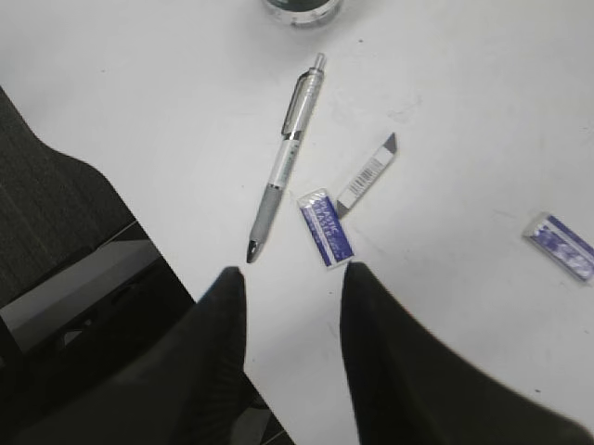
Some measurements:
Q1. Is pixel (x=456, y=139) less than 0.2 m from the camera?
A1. No

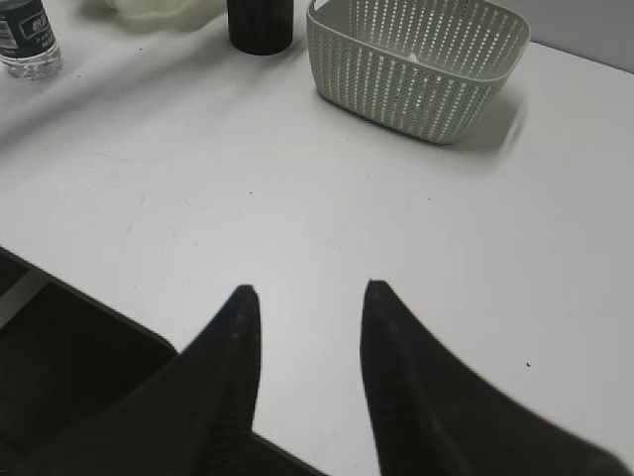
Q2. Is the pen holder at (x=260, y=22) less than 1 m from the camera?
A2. Yes

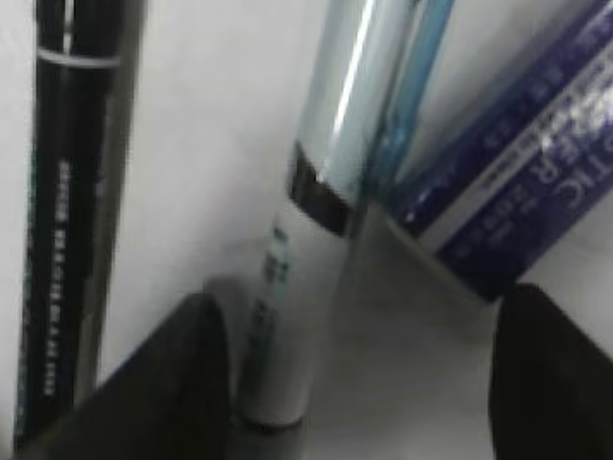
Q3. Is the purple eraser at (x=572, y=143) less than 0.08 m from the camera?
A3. No

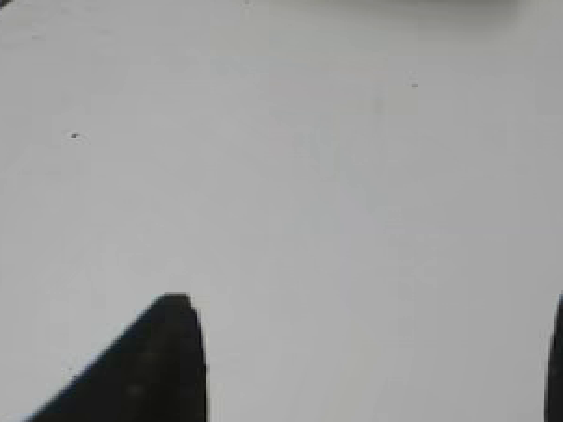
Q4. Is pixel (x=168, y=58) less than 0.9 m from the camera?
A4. Yes

